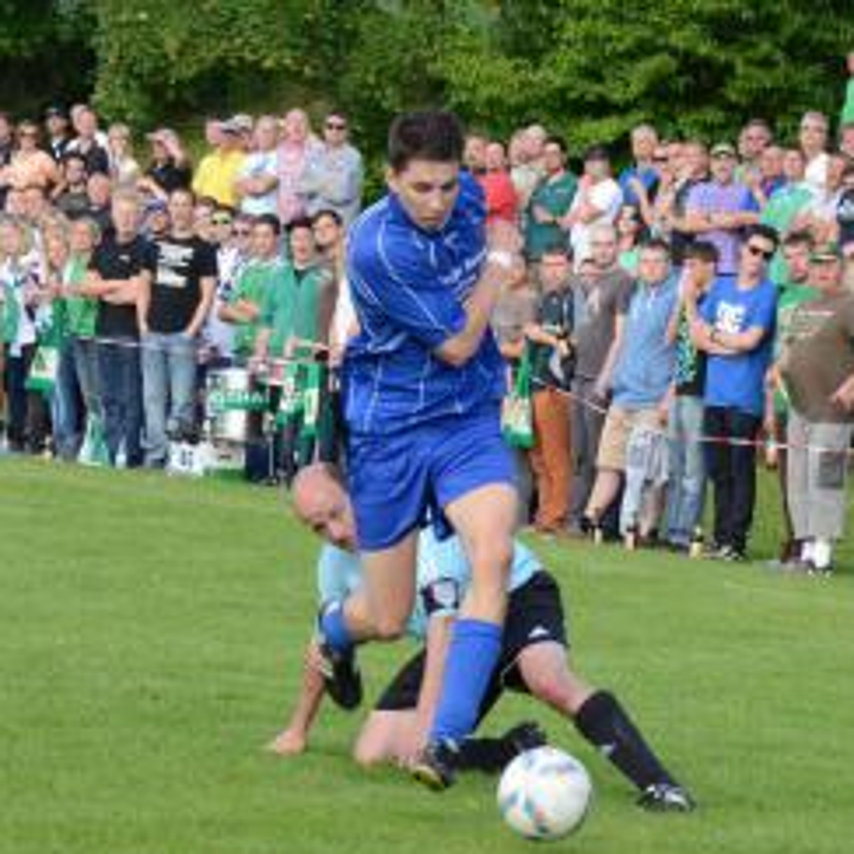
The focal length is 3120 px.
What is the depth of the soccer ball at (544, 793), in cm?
930.5
